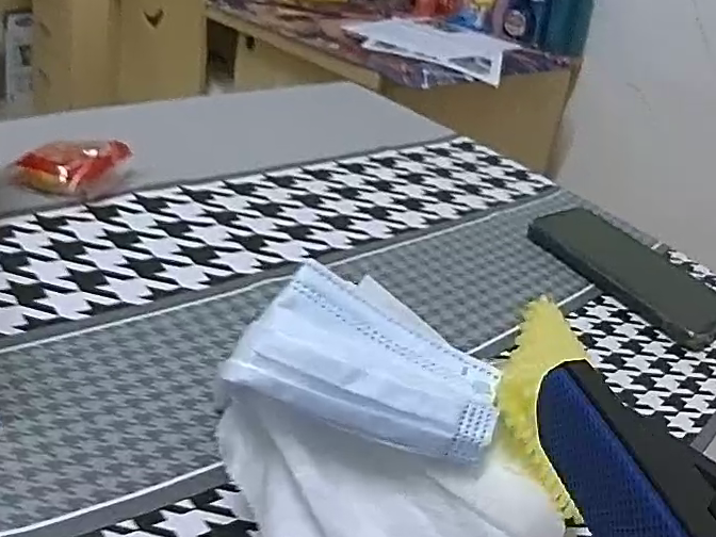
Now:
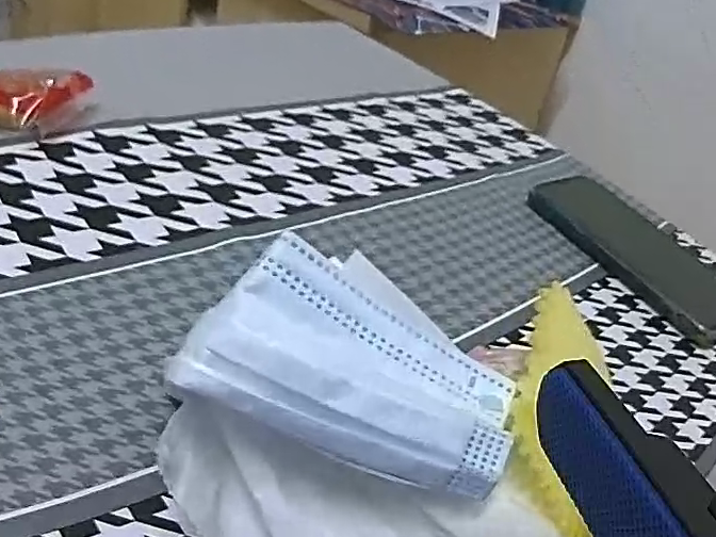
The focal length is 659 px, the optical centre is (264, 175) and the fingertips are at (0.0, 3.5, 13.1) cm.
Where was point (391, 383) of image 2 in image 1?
[399, 372]
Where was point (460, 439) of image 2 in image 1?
[456, 412]
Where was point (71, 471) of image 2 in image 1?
[140, 473]
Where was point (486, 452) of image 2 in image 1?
[477, 422]
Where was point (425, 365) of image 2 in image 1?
[426, 359]
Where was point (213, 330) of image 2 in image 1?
[256, 338]
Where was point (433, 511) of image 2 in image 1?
[441, 479]
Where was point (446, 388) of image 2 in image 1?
[444, 375]
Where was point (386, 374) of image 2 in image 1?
[395, 365]
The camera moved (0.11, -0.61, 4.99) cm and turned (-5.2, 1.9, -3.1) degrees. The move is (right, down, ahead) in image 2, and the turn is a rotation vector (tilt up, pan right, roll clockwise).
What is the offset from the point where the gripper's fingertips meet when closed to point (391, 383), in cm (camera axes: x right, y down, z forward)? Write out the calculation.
Match in image 1: (399, 372)
Lens distortion: small
With the camera's turn undone = (399, 372) rotated by (5.2, -1.9, 3.1) degrees = (365, 314)
Shift in y = 314 - 383 = -69 px
Pixels from centre = 314 - 175 = 139 px
Depth = (focal length × move down - pixels from centre × move ahead) / shift = (659 × (-0.61) - 139 × 4.99) / (-69) = (-401.99 - 693.61) / (-69) = -1095.6 / (-69) = 15.9 cm
Right of the camera ≈ 3.2 cm
Down from the camera ≈ 5.3 cm
From the fingertips = (right, down, depth) - fingertips = (3.2, 5.3, 15.9) - (0.0, 3.5, 13.1) = (3.2, 1.8, 2.8) cm
Between the fingers? no
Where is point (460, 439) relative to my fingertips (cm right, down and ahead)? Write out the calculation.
Match in image 1: (456, 412)
Lens distortion: noticeable, but triangulation still works here
With the camera's turn undone = (456, 412) rotated by (5.2, -1.9, 3.1) degrees = (416, 354)
Shift in y = 354 - 439 = -85 px
Pixels from centre = 354 - 175 = 179 px
Depth = (focal length × move down - pixels from centre × move ahead) / shift = (659 × (-0.61) - 179 × 4.99) / (-85) = (-401.99 - 893.21) / (-85) = -1295.2 / (-85) = 15.2 cm
Right of the camera ≈ 5.0 cm
Down from the camera ≈ 6.7 cm
From the fingertips = (right, down, depth) - fingertips = (5.0, 6.7, 15.2) - (0.0, 3.5, 13.1) = (5.0, 3.2, 2.1) cm
Between the fingers? no
